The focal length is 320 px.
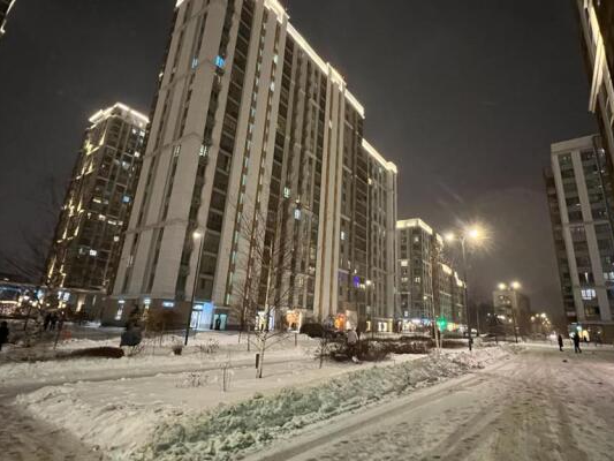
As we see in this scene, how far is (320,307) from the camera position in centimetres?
6169

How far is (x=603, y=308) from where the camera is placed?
60.2 meters

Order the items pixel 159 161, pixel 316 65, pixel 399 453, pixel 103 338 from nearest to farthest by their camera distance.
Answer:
pixel 399 453 → pixel 103 338 → pixel 159 161 → pixel 316 65

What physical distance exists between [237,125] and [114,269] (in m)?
30.6

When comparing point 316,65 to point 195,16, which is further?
point 316,65

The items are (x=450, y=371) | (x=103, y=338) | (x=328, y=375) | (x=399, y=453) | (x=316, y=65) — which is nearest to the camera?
(x=399, y=453)

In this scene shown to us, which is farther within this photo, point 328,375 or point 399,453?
point 328,375

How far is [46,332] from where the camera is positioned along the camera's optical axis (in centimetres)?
2107

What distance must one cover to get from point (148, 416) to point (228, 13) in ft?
219

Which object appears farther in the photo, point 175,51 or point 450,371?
point 175,51

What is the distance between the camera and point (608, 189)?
63.5m

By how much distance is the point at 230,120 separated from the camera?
53.9 meters

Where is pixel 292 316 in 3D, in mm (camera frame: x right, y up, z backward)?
(-2503, -15185, -57098)

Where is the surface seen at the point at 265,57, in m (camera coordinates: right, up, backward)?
(-7.63, 32.71, -60.87)

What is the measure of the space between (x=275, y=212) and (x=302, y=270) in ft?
145

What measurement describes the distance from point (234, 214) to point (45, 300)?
3393cm

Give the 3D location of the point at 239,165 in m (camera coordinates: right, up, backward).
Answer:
(-10.78, 10.53, -52.38)

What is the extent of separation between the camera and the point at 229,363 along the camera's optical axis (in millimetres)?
15848

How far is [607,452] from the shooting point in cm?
480

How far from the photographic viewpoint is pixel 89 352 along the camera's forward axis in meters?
16.0

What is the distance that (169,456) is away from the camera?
4.76 meters

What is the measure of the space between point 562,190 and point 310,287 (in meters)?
63.1

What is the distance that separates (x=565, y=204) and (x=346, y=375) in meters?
84.1
